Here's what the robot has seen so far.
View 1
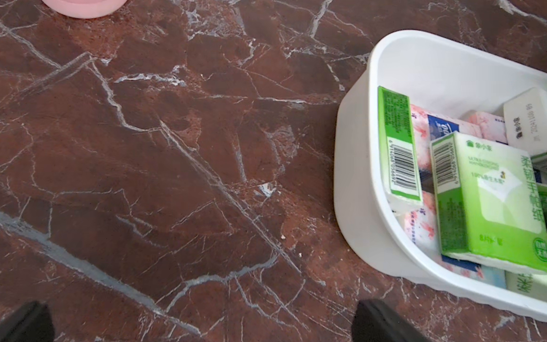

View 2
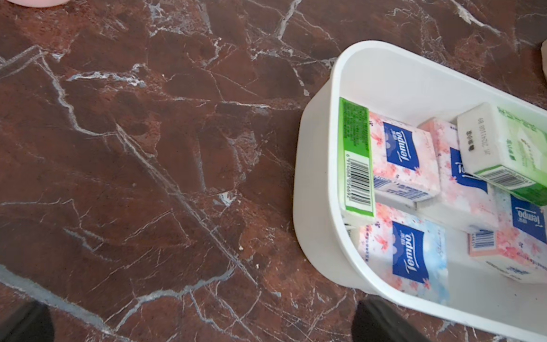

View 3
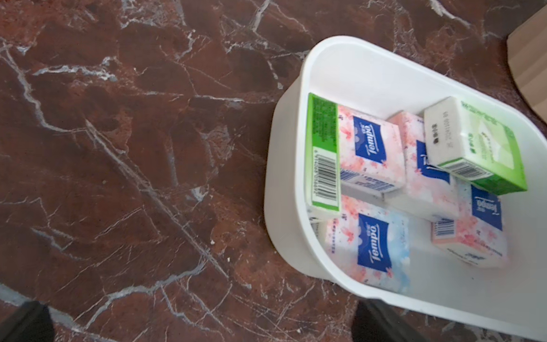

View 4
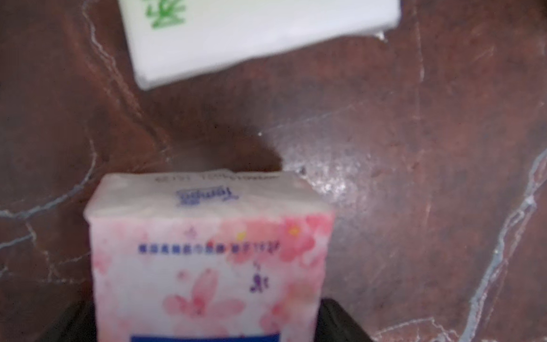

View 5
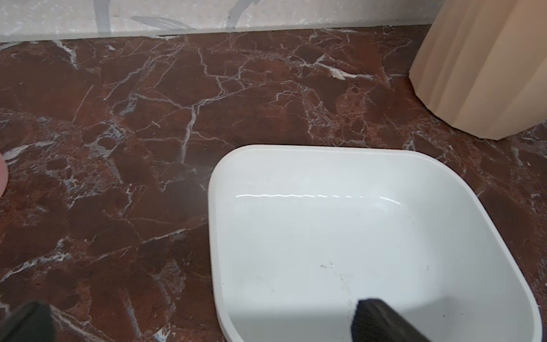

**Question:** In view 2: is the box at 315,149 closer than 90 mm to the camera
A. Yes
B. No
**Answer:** B

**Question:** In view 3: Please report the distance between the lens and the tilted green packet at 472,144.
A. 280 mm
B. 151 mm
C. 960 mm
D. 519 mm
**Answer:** A

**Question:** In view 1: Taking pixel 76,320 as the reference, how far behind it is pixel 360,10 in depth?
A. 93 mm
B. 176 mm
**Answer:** B

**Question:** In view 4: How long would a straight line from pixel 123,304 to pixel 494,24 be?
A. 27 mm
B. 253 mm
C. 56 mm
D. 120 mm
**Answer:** D

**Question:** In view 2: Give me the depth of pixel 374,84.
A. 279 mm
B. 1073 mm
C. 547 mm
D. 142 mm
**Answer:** A

